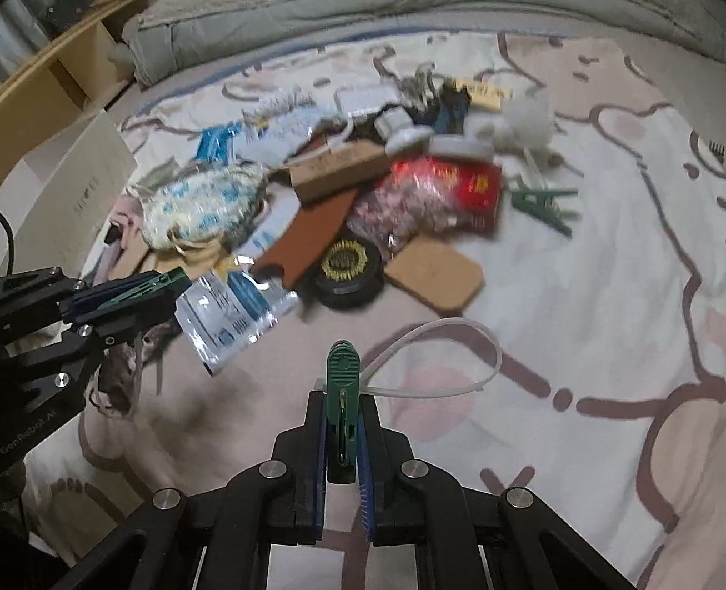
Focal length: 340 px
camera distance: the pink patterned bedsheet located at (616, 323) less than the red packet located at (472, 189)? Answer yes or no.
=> Yes.
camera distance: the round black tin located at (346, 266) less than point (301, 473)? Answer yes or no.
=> No.
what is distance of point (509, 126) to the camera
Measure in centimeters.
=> Its depth is about 23.9 cm.
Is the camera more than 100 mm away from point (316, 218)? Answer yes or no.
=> Yes.
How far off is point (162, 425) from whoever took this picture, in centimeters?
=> It's roughly 20.0 cm from the lens.
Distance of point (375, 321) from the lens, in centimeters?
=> The depth is 21.0 cm.
